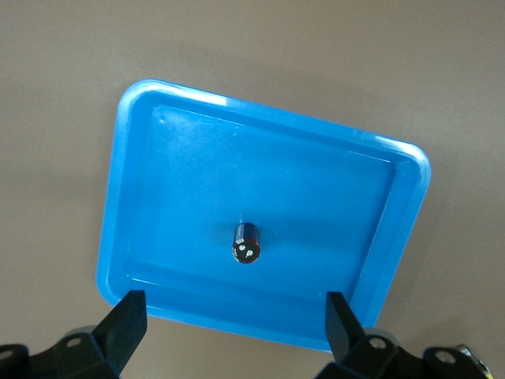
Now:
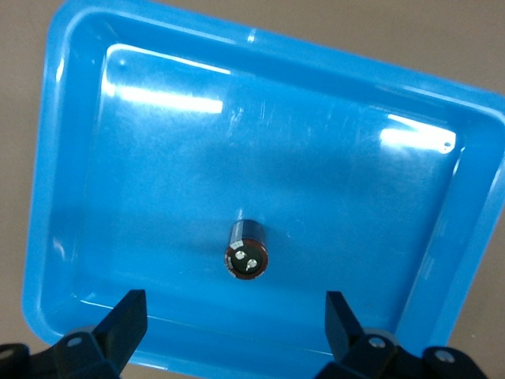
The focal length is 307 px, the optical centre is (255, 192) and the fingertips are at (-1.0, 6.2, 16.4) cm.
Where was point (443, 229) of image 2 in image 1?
[382, 229]
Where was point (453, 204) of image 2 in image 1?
[388, 213]
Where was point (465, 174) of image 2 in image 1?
[396, 193]
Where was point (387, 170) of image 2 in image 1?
[344, 189]
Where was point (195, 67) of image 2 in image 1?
[211, 120]
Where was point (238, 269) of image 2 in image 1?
[240, 257]
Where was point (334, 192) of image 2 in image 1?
[307, 204]
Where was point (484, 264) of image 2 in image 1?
[406, 252]
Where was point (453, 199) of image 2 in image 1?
[388, 209]
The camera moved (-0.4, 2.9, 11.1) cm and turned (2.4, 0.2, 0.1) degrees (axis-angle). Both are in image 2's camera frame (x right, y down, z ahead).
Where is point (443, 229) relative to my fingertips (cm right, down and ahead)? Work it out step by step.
Same point in image 1: (382, 229)
Lens distortion: small
Corrected for the turn = (382, 229) rotated by (-2.4, -0.2, -0.1) degrees = (382, 242)
Shift in x = 382 − 443 = -61 px
Pixels from centre = 382 − 255 = 127 px
Depth = (focal length × move right − pixels from centre × move ahead) ÷ shift = (307 × (-0.4) − 127 × 11.1) ÷ (-61) = (-122.8 − 1409.7) ÷ (-61) = -1532.5 ÷ (-61) = 25.1 cm
Right of the camera ≈ 15.6 cm
Down from the camera ≈ 3.0 cm
From the fingertips = (right, down, depth) − fingertips = (15.6, 3.0, 25.1) − (-1.0, 6.2, 16.4) = (16.6, -3.2, 8.7) cm
Is that point where the fingertips would close? no
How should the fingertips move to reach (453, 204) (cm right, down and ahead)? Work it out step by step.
Same point in image 1: (388, 213)
Lens distortion: small
Corrected for the turn = (388, 213) rotated by (-2.4, -0.2, -0.1) degrees = (387, 226)
Shift in x = 387 − 453 = -66 px
Pixels from centre = 387 − 255 = 132 px
Depth = (focal length × move right − pixels from centre × move ahead) ÷ shift = (307 × (-0.4) − 132 × 11.1) ÷ (-66) = (-122.8 − 1465.2) ÷ (-66) = -1588 ÷ (-66) = 24.1 cm
Right of the camera ≈ 15.8 cm
Down from the camera ≈ 1.0 cm
From the fingertips = (right, down, depth) − fingertips = (15.8, 1.0, 24.1) − (-1.0, 6.2, 16.4) = (16.8, -5.2, 7.7) cm
Is that point where the fingertips would close? no
